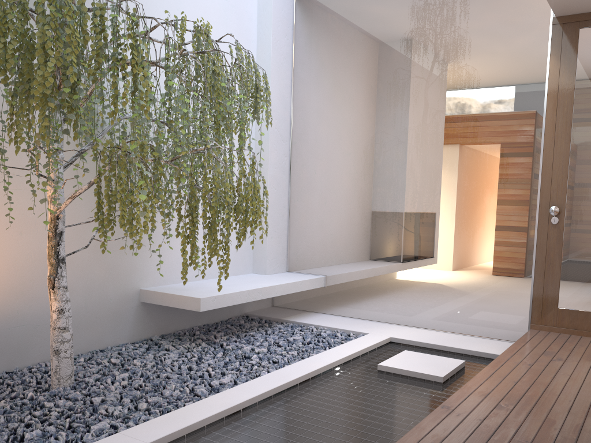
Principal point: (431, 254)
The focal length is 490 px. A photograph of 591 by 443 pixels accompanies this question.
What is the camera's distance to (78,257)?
3412mm

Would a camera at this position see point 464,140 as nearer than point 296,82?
Yes

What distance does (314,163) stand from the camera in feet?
15.9

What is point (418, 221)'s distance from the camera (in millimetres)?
4375

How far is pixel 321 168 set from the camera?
15.7 ft

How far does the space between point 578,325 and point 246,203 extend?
261cm

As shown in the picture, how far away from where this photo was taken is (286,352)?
3.68 m

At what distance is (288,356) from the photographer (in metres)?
3.58

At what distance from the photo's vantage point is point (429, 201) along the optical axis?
4318mm

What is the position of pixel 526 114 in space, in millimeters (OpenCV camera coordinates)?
(738, -1124, 3900)

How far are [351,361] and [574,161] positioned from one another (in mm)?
2263

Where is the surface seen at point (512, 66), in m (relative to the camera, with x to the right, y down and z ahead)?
(0.62, -1.52, 3.93)

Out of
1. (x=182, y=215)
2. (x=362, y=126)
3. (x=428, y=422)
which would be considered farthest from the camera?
(x=362, y=126)

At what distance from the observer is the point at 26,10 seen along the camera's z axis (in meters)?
1.88

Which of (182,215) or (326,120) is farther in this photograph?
(326,120)

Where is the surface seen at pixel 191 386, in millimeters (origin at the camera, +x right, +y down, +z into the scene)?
(-1436, 797, 2930)

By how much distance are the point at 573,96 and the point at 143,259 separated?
358 centimetres

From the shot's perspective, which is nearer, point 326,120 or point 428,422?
point 428,422

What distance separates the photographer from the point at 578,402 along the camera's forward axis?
2458 mm

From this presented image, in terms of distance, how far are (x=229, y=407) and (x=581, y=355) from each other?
221cm

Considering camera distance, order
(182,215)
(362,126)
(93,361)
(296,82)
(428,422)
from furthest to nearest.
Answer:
(296,82) → (362,126) → (93,361) → (182,215) → (428,422)

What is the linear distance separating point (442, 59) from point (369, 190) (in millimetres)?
1326

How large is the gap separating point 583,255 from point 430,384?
5.13ft
